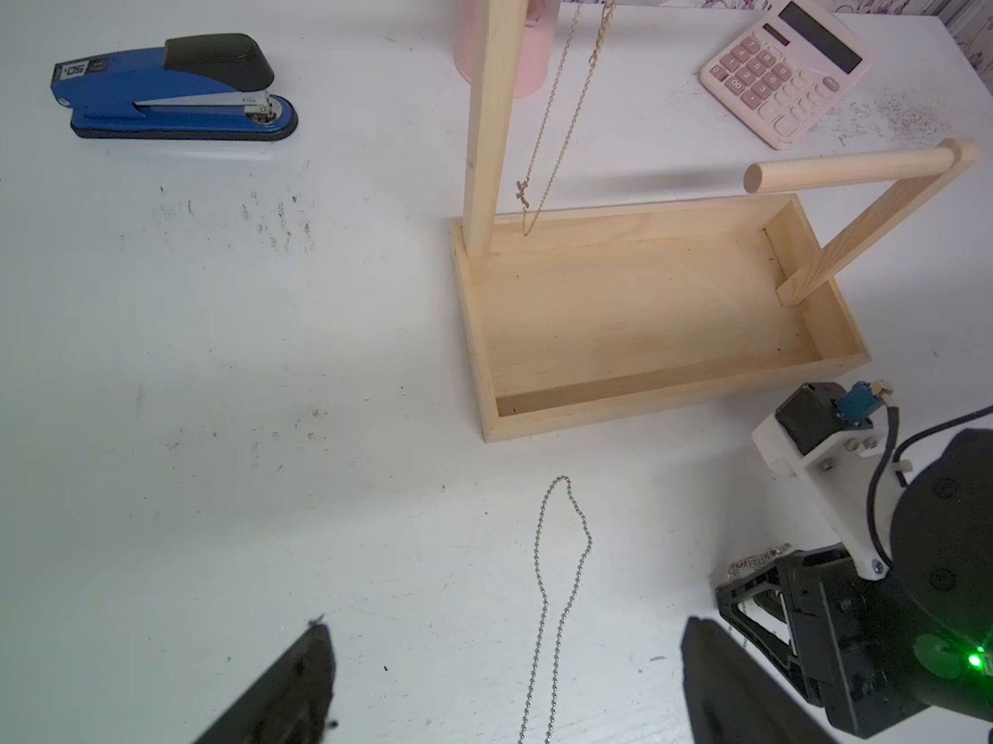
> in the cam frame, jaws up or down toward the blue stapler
up
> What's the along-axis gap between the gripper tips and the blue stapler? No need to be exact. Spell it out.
thirty-two centimetres
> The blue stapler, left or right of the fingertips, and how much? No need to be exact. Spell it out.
left: twenty-four centimetres
